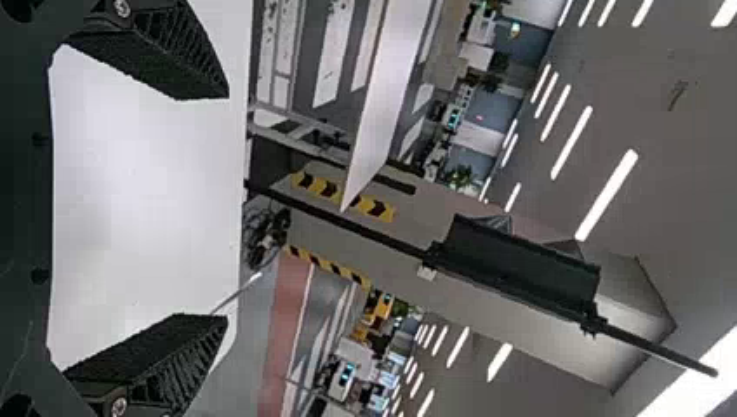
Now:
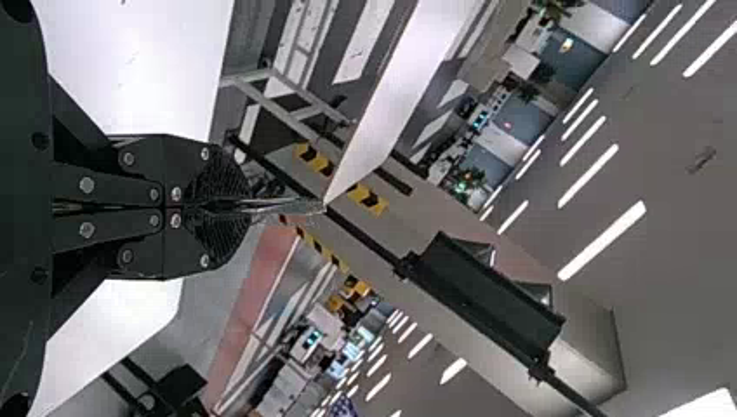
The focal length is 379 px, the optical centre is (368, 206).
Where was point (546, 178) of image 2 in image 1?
[531, 157]
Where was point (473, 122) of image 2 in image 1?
[447, 122]
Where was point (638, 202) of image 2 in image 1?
[628, 151]
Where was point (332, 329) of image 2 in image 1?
[364, 359]
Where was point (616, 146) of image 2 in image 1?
[589, 108]
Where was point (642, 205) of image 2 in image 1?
[633, 153]
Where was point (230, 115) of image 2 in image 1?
hidden
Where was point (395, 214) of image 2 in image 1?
[406, 216]
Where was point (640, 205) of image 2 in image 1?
[631, 153]
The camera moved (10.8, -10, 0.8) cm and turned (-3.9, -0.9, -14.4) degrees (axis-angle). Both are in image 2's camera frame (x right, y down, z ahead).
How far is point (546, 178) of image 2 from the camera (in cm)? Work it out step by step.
Match in image 1: (531, 157)
Lens distortion: small
Without the rotation = (531, 157) rotated by (3.9, 0.9, 14.4) degrees = (550, 174)
Shift in x = 550 - 546 = 4 px, too small to triangulate
Depth by eye ≈ 853.8 cm
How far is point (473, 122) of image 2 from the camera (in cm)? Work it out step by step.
Match in image 1: (447, 122)
Lens distortion: small
Without the rotation = (447, 122) rotated by (3.9, 0.9, 14.4) degrees = (477, 118)
Shift in x = 477 - 473 = 4 px, too small to triangulate
Depth by eye ≈ 1101.2 cm
